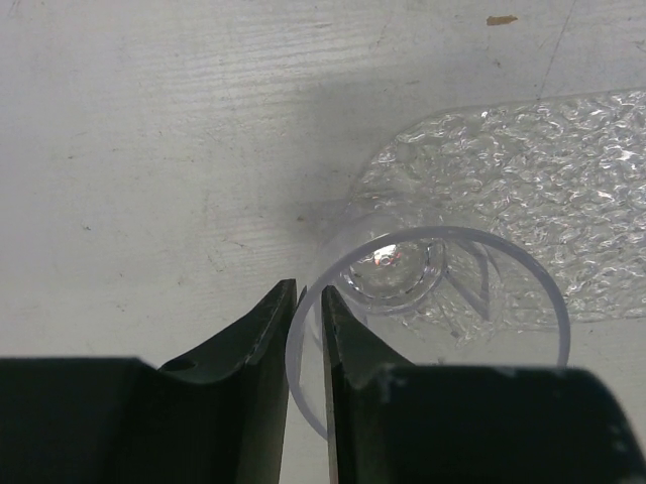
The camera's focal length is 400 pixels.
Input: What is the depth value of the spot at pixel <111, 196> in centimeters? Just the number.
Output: 19.4
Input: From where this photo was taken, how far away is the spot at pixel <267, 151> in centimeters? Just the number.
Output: 18.5
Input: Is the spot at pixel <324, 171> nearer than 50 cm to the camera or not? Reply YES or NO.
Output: YES
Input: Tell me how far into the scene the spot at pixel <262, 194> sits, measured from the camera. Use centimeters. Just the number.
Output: 19.2
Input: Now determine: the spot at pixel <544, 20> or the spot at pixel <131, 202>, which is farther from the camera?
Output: spot at pixel <131, 202>
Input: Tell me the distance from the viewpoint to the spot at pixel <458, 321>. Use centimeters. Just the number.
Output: 21.2
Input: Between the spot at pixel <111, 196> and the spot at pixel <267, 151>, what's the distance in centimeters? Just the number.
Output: 8.1
